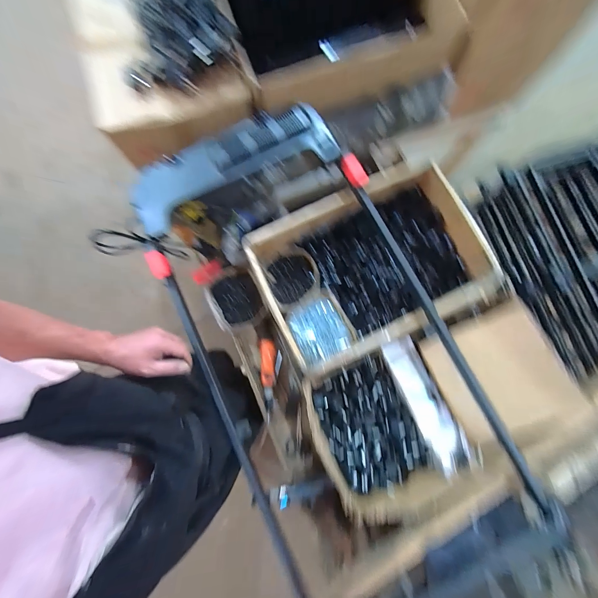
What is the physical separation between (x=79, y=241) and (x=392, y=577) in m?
2.14

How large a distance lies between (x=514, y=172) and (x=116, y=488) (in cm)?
169.0

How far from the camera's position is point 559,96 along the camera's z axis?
4.012ft

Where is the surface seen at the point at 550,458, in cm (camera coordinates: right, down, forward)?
(53.5, 33.8, 56.8)

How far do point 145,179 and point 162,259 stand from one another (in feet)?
4.52

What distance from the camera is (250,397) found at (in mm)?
1081

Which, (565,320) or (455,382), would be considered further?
(565,320)

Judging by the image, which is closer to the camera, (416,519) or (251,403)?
(416,519)

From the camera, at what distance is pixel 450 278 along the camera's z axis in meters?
0.72

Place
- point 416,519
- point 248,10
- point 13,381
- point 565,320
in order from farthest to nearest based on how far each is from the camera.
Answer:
point 565,320
point 248,10
point 416,519
point 13,381

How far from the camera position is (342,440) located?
2.165ft

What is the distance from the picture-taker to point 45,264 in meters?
1.63

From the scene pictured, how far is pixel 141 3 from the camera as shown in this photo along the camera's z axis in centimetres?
67.3

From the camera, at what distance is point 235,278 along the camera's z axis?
0.76 metres

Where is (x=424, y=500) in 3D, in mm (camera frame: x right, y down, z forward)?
(272, 439, 582)

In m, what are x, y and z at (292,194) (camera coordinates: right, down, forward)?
(-0.022, -0.364, 0.934)

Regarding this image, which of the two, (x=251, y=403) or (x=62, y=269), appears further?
(x=62, y=269)

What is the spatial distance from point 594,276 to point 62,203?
2.75 meters

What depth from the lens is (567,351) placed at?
3.629 ft

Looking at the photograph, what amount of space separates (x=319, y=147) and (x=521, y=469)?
78.9cm

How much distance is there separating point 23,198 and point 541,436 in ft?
8.37

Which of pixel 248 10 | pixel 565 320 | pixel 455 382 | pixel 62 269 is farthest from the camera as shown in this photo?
pixel 62 269

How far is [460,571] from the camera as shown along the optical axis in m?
0.48
